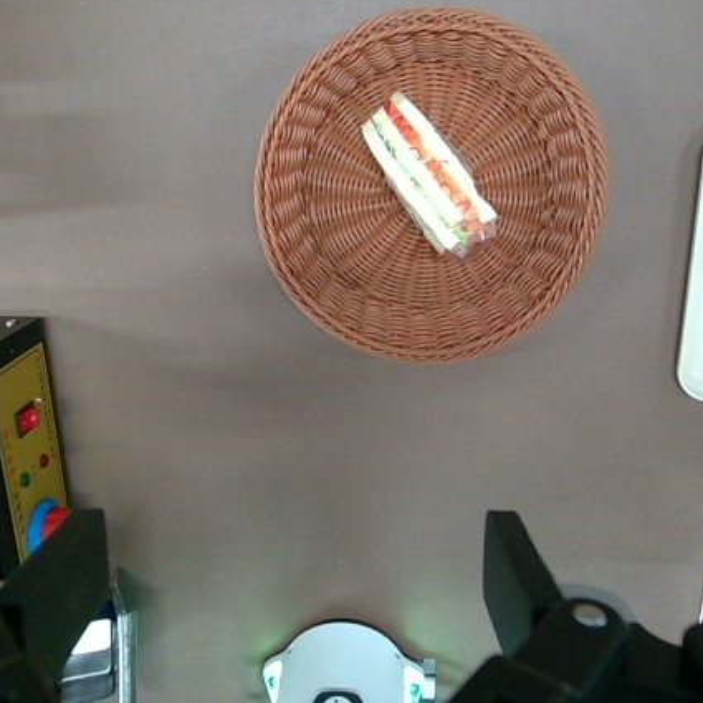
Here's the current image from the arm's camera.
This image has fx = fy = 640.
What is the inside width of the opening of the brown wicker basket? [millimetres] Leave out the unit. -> 274
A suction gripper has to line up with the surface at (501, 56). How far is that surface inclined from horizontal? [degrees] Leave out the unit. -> 64
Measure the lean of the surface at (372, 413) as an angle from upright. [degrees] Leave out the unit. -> 90
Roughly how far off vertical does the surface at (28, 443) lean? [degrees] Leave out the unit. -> 1
